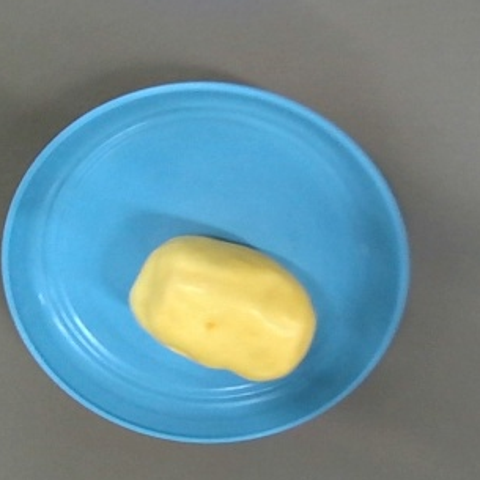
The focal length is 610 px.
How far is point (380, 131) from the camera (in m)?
0.292
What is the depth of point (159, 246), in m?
0.284
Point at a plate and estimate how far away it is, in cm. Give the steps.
Location: (221, 161)
Edge pixels: (2, 262), (406, 262)
Size in pixels = 406 - 2 = 404 px
Actual size ≈ 19.4 cm
Distance from the camera = focal length · actual size / size in pixels = 610 · 19.4 / 404 = 29.3 cm
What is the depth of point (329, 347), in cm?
32.8
